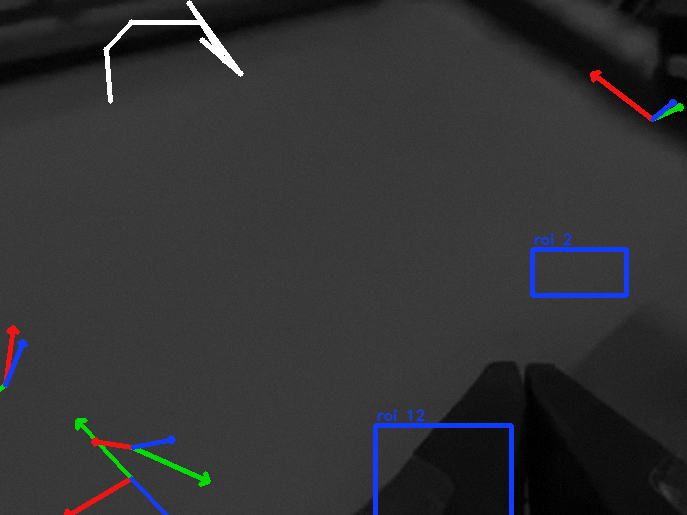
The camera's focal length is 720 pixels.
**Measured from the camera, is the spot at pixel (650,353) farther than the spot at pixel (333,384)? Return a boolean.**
True

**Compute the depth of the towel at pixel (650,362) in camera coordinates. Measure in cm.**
40.1

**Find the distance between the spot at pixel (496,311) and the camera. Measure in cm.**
40.9

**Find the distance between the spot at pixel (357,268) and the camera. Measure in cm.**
41.0

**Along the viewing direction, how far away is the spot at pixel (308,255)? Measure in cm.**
41.0

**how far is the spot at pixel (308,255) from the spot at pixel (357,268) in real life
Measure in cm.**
2.8

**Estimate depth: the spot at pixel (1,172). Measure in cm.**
40.4

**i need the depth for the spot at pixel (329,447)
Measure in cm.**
32.4

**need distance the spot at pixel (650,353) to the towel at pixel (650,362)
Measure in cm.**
0.9

